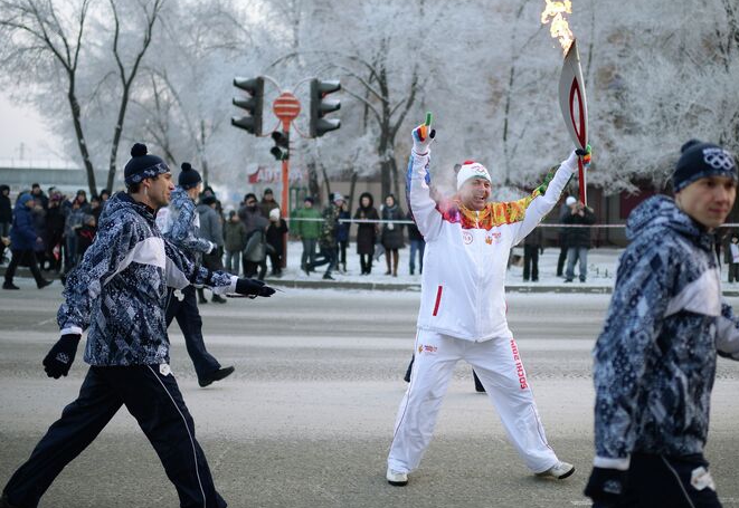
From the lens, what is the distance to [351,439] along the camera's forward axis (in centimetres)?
640

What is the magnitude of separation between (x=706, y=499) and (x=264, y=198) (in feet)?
66.2

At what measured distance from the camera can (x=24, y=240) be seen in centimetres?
1765

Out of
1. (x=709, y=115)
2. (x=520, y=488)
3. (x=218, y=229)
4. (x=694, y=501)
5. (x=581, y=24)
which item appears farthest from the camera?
(x=581, y=24)

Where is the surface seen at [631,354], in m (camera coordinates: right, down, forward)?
(0.78, 0.30, 2.94)

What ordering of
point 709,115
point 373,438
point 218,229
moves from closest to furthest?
point 373,438
point 218,229
point 709,115

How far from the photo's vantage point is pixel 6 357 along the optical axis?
978cm

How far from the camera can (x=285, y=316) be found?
14056 millimetres

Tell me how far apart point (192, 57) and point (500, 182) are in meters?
13.3

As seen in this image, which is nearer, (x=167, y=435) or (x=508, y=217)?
(x=167, y=435)

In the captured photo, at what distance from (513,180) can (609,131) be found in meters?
3.35

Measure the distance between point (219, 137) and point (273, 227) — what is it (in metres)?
16.4

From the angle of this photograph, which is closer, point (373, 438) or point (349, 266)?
point (373, 438)

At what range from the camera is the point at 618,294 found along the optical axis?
9.95 ft

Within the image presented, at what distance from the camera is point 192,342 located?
320 inches

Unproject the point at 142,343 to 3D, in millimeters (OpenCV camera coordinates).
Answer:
(-1023, 403, 4479)

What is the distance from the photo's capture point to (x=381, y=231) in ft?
72.3

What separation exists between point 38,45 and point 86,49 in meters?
6.44

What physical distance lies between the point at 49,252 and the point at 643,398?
65.9ft

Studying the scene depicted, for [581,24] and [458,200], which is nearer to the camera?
[458,200]

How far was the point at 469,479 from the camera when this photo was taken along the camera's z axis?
17.9ft

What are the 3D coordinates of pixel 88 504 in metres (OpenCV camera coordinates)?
(-1.42, 1.27, 5.04)

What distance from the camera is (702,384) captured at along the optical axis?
3.06 m
